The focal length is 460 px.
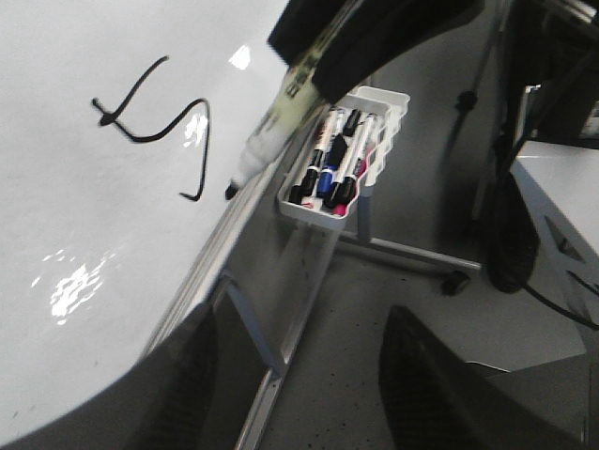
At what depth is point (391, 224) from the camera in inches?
51.65

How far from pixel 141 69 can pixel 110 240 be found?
0.387 feet

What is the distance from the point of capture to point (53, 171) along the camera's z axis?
10.28 inches

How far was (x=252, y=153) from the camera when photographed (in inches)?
7.53

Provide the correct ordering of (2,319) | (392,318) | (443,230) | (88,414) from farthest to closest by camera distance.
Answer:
(443,230), (2,319), (392,318), (88,414)

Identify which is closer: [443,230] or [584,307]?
[584,307]

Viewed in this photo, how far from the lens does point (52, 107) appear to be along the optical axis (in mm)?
267

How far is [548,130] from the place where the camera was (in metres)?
0.467

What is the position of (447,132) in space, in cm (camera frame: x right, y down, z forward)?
(47.3, -29.5, 147.5)

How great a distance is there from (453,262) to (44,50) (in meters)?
1.084

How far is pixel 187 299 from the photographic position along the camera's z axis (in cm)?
29.5

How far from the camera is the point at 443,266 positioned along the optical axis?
121.0 cm

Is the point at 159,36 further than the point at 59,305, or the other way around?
the point at 159,36

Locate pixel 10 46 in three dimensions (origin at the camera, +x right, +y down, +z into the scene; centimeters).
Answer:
(-16.3, -10.1, 26.0)

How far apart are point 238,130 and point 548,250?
36.8 cm

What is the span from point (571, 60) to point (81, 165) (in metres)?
0.425

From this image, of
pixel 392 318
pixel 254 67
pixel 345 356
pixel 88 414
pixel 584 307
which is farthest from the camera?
pixel 345 356

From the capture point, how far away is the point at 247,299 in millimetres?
515

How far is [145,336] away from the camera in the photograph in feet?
0.902

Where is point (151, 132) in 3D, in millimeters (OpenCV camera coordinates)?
(-97, -61, 303)

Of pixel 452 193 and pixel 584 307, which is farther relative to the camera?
pixel 452 193

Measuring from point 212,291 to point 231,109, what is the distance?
0.455 feet

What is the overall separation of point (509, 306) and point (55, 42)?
115.6 cm
